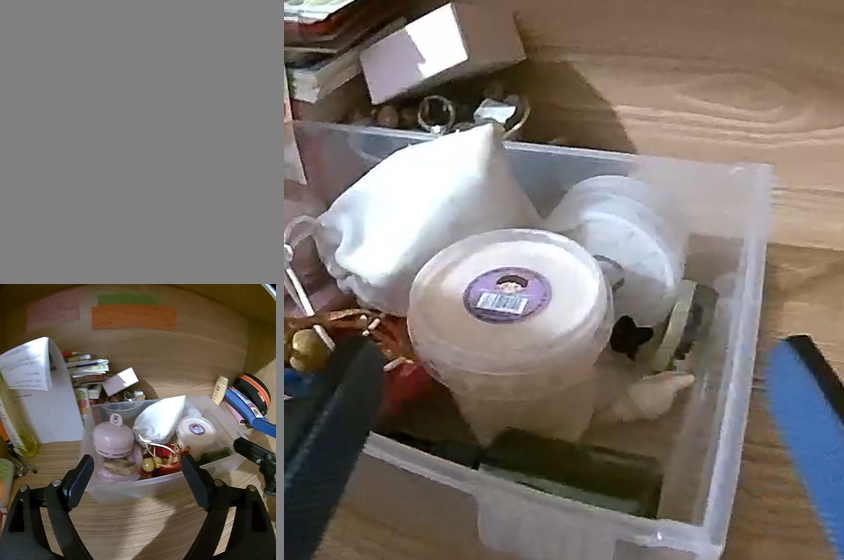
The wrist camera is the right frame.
Query: Would you mind estimating how wide the white lidded tub at (512,314) is?
A) 9.8 centimetres B) 6.3 centimetres
Result: B
